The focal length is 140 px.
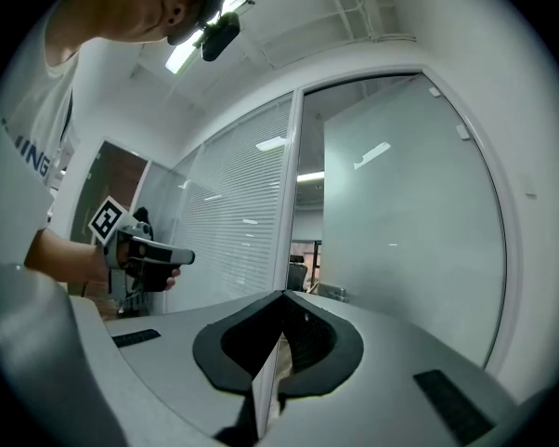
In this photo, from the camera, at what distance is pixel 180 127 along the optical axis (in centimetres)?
186.2

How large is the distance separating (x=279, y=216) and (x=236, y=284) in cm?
38.3

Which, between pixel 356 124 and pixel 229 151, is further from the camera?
pixel 229 151

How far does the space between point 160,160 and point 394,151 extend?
2826 millimetres

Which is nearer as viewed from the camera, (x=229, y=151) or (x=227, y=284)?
(x=227, y=284)

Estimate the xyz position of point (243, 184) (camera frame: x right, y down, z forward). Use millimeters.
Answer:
(-207, -226, 783)

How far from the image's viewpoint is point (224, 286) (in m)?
0.659

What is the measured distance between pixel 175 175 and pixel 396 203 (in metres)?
2.280

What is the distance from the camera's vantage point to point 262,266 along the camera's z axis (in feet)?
1.890

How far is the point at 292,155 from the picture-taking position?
2.097ft

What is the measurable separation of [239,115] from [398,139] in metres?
1.296

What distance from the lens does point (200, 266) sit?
0.808 meters

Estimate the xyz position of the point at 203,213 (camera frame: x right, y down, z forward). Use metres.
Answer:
(-0.546, -0.073, 0.938)

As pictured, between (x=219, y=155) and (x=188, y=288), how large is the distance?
3.456ft

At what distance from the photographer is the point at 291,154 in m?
0.643

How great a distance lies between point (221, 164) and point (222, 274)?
79.8cm

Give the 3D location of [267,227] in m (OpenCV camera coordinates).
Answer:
(-0.051, 0.016, 0.615)

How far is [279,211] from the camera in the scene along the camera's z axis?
58.9 centimetres

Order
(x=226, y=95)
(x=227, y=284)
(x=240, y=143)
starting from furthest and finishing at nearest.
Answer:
1. (x=226, y=95)
2. (x=240, y=143)
3. (x=227, y=284)

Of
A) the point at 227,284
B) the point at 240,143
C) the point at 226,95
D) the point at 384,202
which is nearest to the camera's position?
the point at 384,202

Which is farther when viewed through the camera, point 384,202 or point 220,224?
point 220,224

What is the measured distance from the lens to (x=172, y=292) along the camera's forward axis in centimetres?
94.9

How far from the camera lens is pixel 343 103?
620 millimetres
